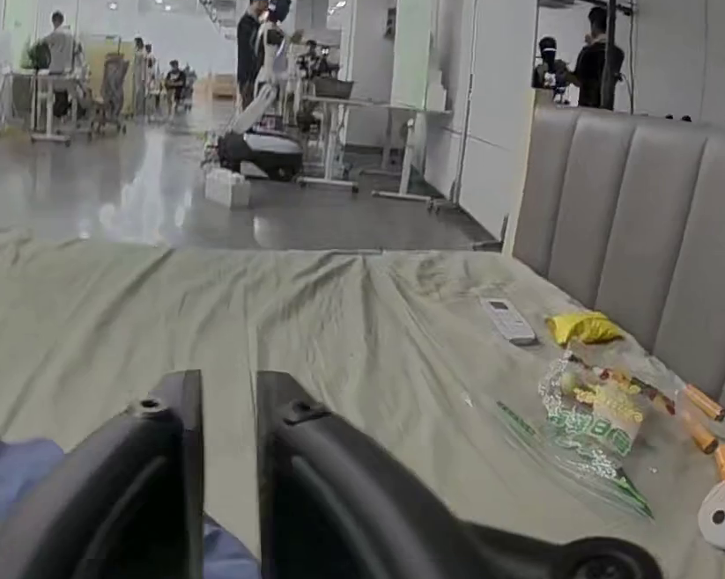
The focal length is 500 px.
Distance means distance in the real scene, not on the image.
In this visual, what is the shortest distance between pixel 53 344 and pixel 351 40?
5.567 m

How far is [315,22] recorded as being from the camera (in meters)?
6.536

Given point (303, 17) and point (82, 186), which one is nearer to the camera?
point (82, 186)

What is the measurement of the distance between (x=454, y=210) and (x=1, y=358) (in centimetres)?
355.0

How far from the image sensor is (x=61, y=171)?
3.458 metres

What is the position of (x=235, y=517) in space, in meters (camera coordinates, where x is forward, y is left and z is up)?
(0.396, 0.095, -0.198)

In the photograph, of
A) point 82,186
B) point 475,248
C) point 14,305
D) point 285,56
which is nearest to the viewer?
point 14,305

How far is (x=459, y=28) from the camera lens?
11.177ft

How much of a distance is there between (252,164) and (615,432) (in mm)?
3702

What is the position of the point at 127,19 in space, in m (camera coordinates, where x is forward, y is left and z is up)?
(5.948, 3.358, 3.901)

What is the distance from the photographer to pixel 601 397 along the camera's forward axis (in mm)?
535

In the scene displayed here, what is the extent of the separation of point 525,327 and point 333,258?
423 millimetres

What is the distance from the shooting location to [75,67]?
4920 mm

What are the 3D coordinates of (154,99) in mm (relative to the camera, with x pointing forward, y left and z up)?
(6244, 2903, 2643)

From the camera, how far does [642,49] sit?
6.896 m

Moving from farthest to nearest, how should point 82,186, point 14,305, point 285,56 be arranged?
point 285,56
point 82,186
point 14,305

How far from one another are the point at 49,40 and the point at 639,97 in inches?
345.86

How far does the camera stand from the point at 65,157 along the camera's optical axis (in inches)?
152.08

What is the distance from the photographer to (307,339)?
0.703 m

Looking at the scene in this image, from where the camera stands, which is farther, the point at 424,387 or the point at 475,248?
the point at 475,248

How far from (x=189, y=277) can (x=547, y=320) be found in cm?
60.5

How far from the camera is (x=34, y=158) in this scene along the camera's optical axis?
3.714m

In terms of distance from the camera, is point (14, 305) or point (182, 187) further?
point (182, 187)
